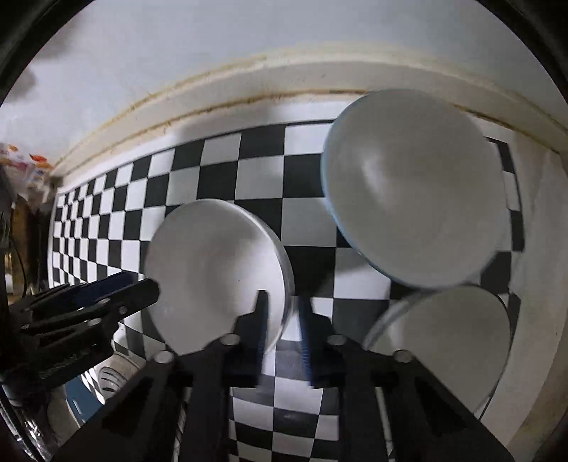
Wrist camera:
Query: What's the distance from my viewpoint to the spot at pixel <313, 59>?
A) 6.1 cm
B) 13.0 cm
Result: B
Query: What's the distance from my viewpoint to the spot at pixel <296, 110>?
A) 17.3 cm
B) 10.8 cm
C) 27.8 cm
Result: A
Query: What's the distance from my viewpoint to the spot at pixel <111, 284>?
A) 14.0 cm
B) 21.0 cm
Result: A
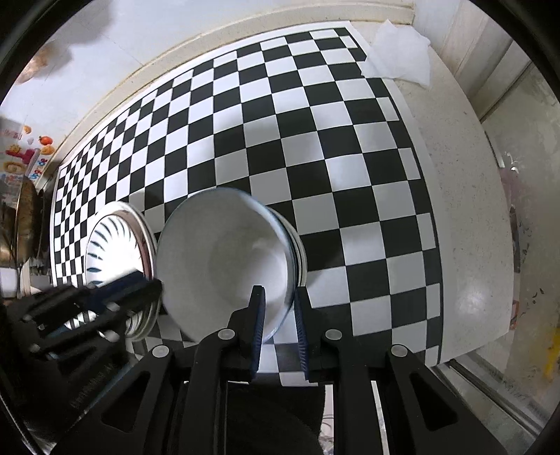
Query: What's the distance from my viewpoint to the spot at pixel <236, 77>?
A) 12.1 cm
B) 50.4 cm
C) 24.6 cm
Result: C
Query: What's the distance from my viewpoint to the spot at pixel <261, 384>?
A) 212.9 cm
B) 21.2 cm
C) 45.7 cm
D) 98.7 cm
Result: B
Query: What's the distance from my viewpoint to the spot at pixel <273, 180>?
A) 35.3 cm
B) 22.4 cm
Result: B
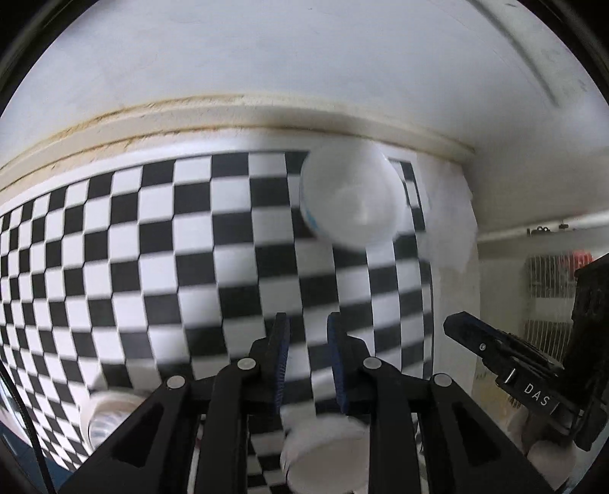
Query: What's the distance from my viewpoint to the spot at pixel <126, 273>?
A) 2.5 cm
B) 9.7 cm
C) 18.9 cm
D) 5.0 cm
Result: C
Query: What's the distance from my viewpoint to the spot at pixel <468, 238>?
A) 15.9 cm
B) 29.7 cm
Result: B
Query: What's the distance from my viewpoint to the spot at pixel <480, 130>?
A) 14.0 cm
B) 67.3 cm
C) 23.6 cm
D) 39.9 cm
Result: C
